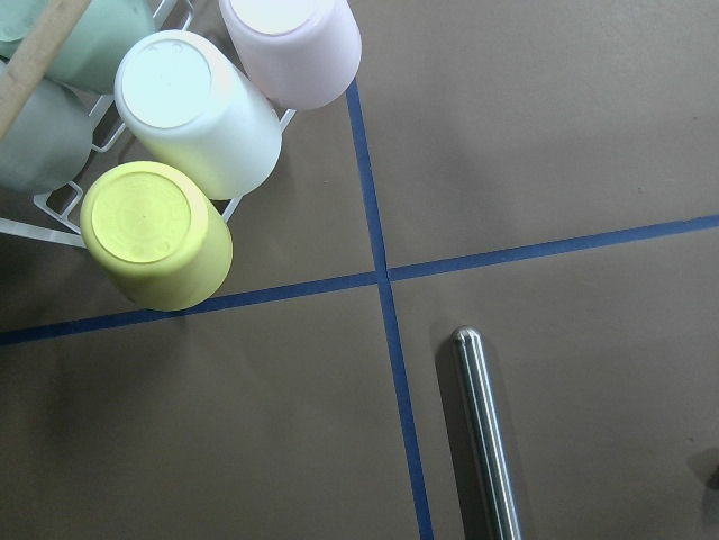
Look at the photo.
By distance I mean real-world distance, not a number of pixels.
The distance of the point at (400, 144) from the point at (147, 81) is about 0.20 meters.
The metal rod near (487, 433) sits 0.37 meters from the camera.
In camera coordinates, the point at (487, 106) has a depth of 0.40 meters.
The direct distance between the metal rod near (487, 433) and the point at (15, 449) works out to 0.35 meters.
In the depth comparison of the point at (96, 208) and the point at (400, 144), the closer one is the point at (96, 208).
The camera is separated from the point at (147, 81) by 0.25 meters.
